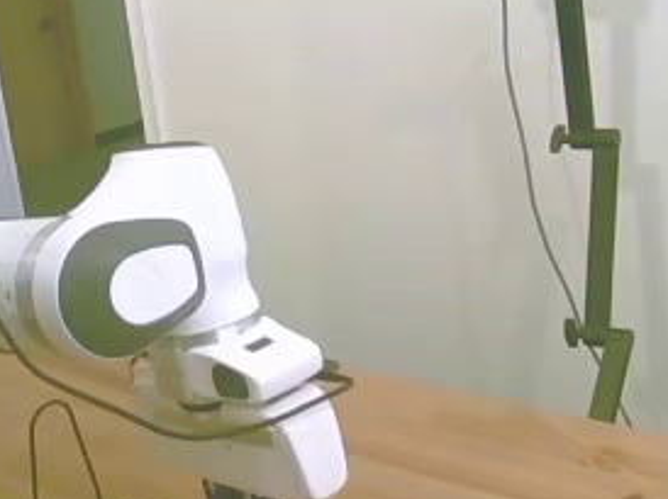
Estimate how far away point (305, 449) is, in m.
0.625
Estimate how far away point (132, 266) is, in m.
0.591
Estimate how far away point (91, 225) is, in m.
0.596
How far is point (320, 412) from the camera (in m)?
0.639
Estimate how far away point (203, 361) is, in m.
0.651
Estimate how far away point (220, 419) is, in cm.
69.0
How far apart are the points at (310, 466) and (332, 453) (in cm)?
2.1
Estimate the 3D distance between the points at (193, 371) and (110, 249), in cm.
12.3
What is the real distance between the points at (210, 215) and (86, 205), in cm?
8.5
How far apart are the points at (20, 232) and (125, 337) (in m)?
0.109
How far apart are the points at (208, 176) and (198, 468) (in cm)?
22.7
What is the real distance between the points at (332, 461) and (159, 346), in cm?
14.0
